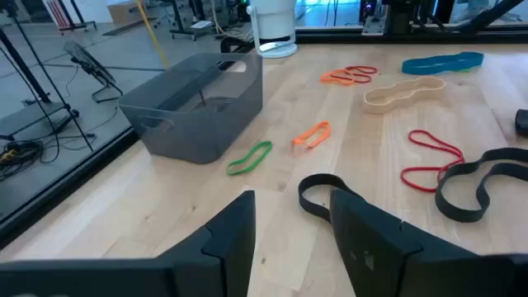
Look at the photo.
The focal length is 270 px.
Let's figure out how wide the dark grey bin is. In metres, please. Just about 0.196 metres.
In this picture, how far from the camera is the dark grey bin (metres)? It's roughly 0.316 metres from the lens.
